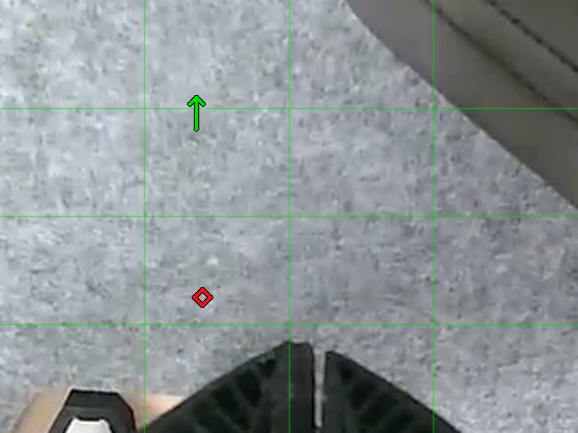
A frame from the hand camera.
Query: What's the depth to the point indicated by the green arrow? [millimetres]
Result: 197
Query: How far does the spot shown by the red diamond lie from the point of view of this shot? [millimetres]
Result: 223
